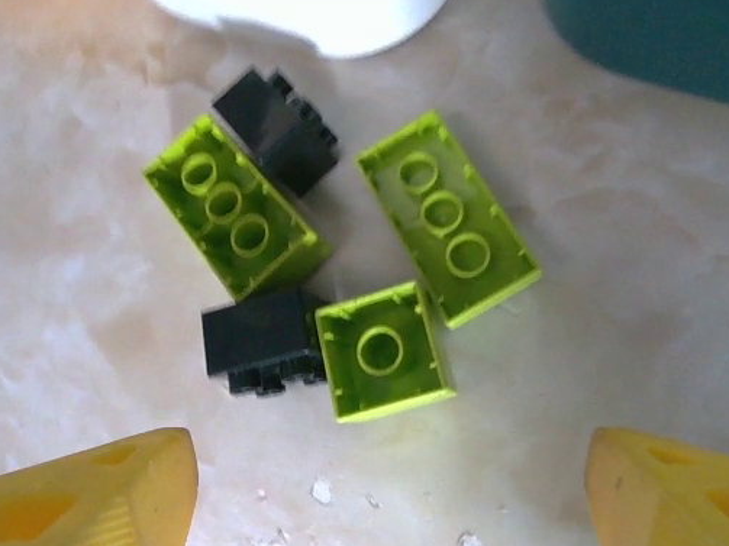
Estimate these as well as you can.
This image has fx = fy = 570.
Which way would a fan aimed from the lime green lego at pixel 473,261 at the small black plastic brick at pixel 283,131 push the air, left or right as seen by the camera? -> Left
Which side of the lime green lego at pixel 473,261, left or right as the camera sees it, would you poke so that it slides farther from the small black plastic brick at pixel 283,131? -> Left
